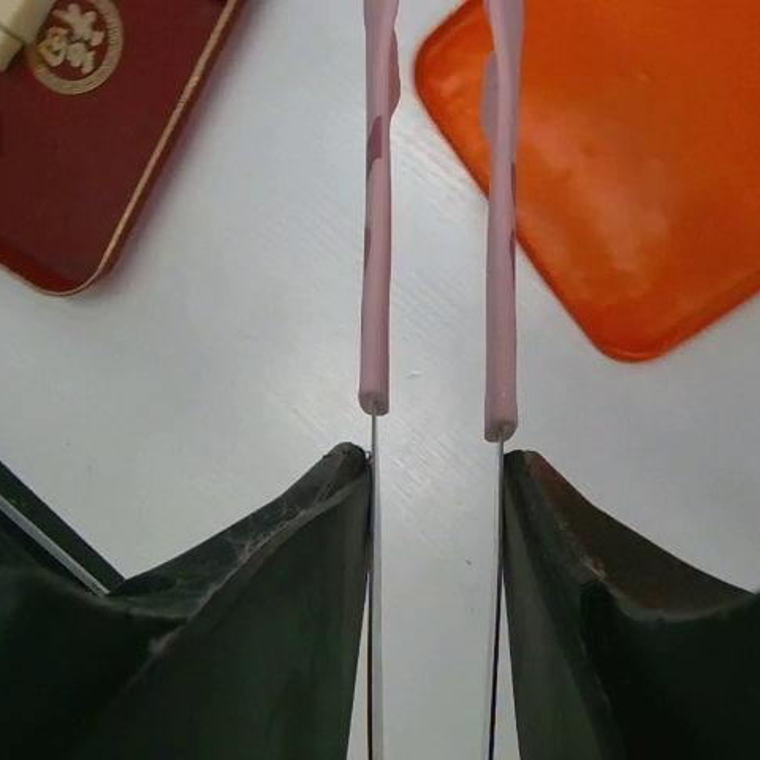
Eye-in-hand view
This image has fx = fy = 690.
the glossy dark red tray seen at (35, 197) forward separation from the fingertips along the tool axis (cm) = 22.3
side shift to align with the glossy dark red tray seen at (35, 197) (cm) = left by 21.8
